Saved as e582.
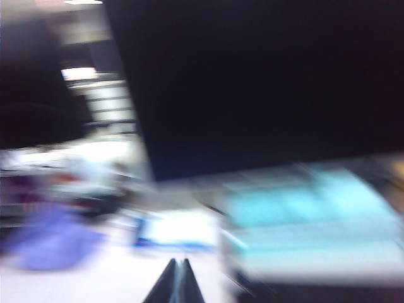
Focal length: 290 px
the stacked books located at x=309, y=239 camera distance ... 43.3 cm
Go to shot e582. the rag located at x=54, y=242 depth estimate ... 63.4 cm
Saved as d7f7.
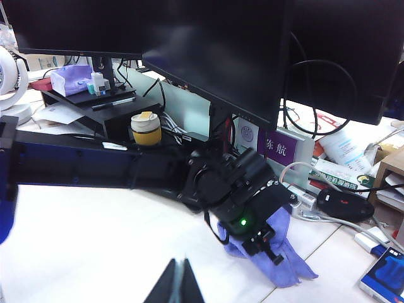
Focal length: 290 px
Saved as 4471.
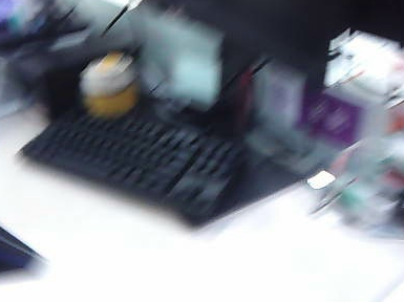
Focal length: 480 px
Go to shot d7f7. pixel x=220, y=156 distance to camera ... 74.5 cm
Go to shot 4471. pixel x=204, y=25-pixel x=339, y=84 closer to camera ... pixel x=204, y=25
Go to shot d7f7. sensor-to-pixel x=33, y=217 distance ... 65.6 cm
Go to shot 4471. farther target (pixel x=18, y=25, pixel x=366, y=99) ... pixel x=18, y=25
